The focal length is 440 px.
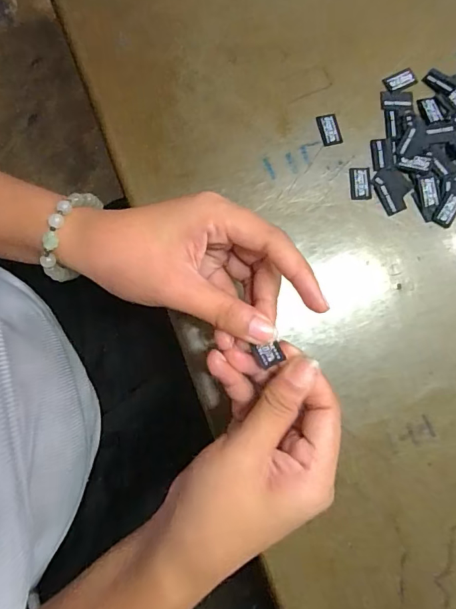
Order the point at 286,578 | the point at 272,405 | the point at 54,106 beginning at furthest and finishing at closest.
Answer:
the point at 54,106, the point at 286,578, the point at 272,405

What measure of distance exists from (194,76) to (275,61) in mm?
66

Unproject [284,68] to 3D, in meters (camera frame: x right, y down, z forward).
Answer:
(0.045, -0.187, 0.316)

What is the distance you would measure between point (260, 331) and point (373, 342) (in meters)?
0.120

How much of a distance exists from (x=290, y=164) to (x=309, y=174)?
1.6cm

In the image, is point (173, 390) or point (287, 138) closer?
point (287, 138)

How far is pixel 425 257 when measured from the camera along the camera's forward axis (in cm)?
31.4

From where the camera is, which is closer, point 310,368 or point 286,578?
point 310,368

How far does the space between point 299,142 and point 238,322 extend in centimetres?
16.4

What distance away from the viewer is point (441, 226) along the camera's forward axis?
31.5 cm

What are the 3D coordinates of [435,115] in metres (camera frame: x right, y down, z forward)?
(0.158, -0.146, 0.314)

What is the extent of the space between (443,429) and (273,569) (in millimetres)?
142

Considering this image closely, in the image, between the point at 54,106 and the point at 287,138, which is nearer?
the point at 287,138

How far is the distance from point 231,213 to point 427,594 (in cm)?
27.1

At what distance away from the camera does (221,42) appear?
0.314m

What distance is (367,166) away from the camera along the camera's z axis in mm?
316

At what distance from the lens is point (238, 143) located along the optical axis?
0.312 metres

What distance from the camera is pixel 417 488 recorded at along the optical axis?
30.9 cm

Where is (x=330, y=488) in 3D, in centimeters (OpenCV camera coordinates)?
(4.8, 8.3, 22.3)

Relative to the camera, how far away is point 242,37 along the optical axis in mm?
316

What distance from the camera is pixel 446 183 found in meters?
0.311

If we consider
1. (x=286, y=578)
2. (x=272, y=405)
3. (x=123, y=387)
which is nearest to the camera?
(x=272, y=405)

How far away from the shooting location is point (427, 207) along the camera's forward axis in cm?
31.3
